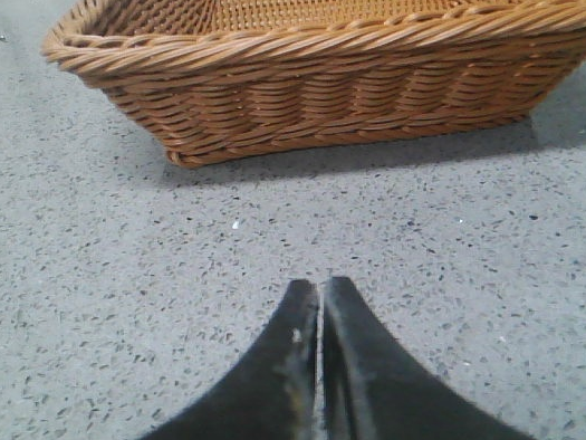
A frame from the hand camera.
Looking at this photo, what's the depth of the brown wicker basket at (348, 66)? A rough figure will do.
~20 centimeters
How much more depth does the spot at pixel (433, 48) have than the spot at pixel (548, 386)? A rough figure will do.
~5 centimeters
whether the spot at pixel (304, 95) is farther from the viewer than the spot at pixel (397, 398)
Yes
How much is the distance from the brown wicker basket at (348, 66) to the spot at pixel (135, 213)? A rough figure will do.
~11 centimeters
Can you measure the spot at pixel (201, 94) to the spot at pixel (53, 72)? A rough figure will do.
~21 centimeters
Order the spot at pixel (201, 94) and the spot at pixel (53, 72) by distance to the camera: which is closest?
The spot at pixel (201, 94)
